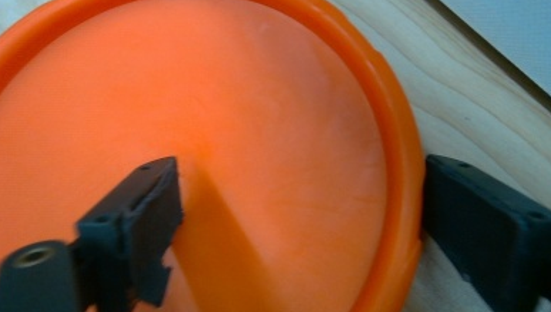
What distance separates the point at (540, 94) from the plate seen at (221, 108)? ~11.4 cm
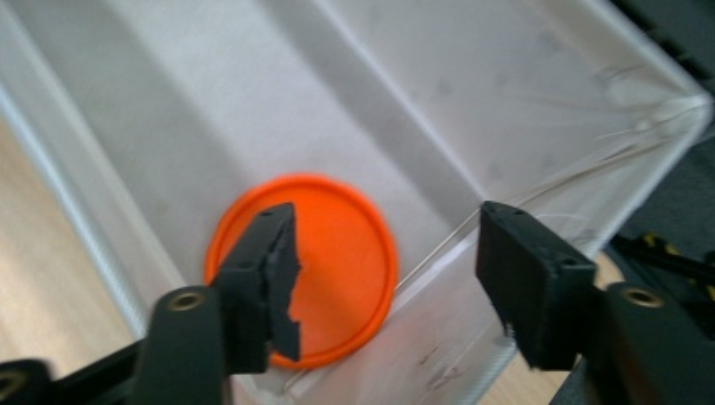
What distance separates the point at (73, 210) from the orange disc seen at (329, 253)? ~20.9 cm
